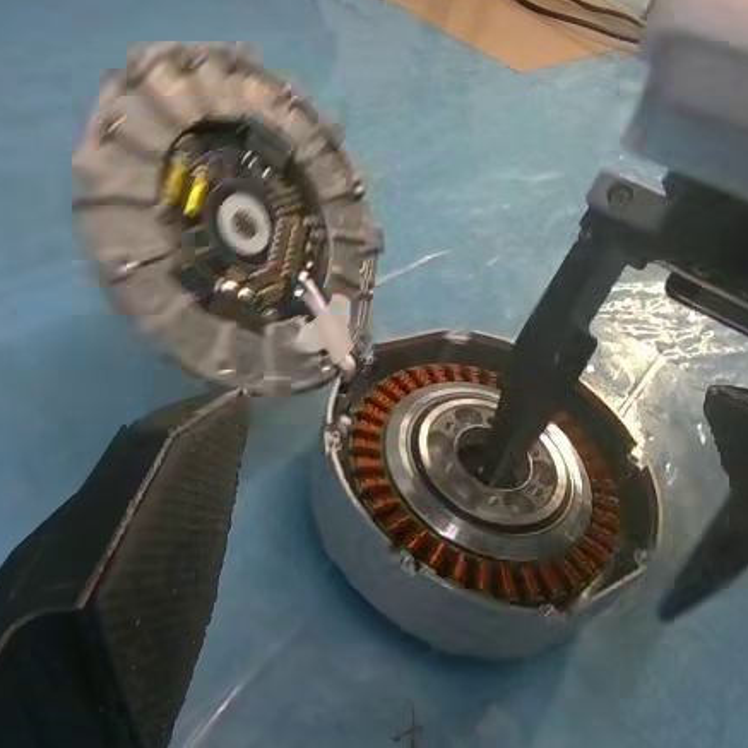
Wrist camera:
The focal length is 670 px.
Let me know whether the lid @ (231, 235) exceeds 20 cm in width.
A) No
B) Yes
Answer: A
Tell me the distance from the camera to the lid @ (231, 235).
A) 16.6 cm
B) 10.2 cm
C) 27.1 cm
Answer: A
